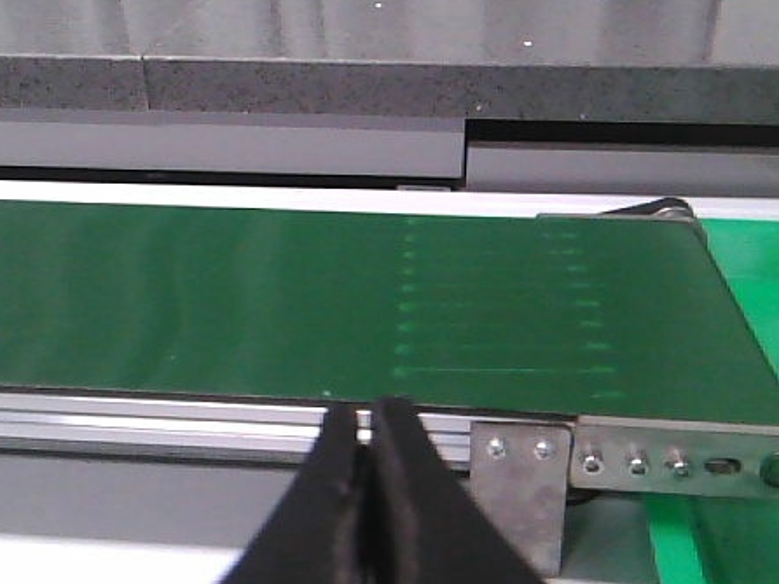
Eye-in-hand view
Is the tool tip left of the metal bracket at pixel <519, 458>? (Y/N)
Y

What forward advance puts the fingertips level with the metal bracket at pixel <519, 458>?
0.147 m

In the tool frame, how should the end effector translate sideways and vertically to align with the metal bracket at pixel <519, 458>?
right 0.051 m and down 0.103 m

